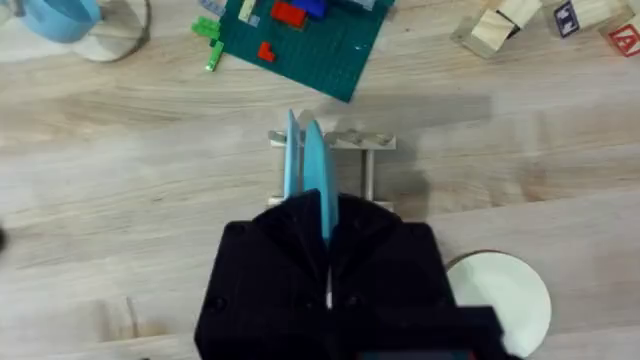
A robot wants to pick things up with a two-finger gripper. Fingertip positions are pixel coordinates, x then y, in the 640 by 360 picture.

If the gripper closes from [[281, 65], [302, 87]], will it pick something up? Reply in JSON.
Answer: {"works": false, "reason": "misses"}

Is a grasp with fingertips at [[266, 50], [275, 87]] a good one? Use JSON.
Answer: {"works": false, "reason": "finger_hits_object"}

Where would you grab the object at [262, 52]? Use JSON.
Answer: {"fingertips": [[262, 35], [271, 73]]}

